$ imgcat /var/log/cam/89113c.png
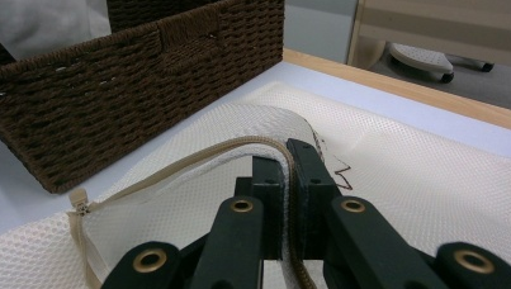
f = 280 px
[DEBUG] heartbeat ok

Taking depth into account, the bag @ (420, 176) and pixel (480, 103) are 22.3 centimetres apart.
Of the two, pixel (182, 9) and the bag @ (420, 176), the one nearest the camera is the bag @ (420, 176).
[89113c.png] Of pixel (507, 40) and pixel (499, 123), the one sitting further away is pixel (507, 40).
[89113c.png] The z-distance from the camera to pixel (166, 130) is 32.9 centimetres.
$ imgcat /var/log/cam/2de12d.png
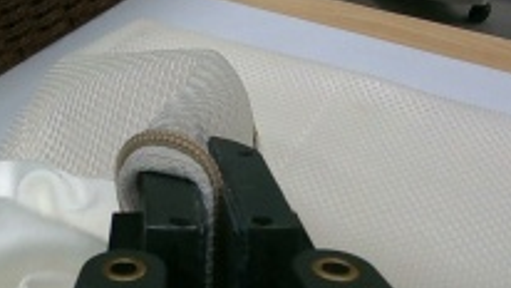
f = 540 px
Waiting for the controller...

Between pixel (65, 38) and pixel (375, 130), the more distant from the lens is pixel (65, 38).
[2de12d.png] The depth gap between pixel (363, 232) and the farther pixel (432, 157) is 4.6 centimetres.
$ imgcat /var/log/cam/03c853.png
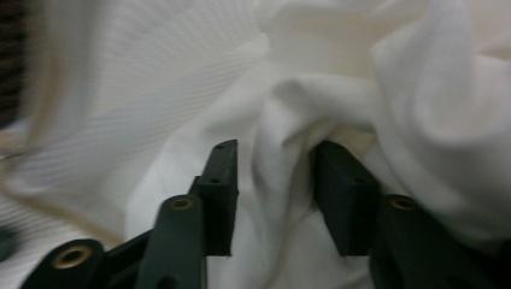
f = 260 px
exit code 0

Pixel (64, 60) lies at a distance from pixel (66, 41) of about 1.4 centimetres.
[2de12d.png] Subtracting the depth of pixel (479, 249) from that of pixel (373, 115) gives 6.9 centimetres.
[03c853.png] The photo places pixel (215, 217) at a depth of 7.5 centimetres.
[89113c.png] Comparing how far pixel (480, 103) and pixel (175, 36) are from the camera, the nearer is pixel (175, 36).
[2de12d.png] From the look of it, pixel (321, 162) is 28.1 centimetres from the camera.
